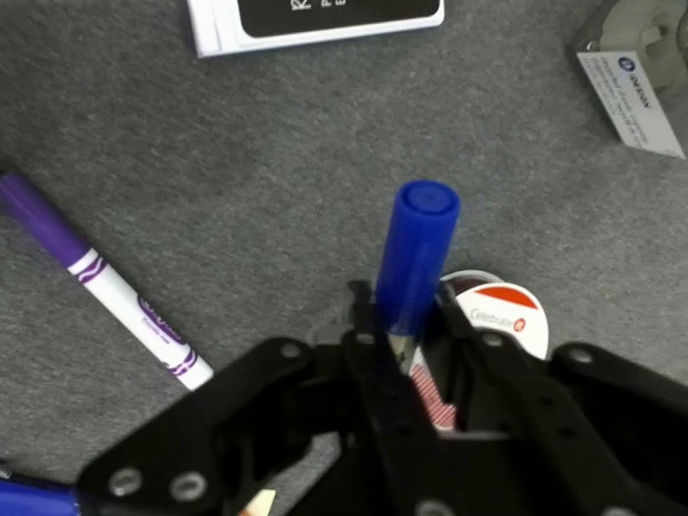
Point to a blue-capped marker. (x=418, y=244)
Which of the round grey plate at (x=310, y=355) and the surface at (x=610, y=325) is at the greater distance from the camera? I can't tell, because I don't see any round grey plate.
Are the camera and the purple-capped marker at (x=127, y=293) less than 4 inches apart? Answer yes or no. No.
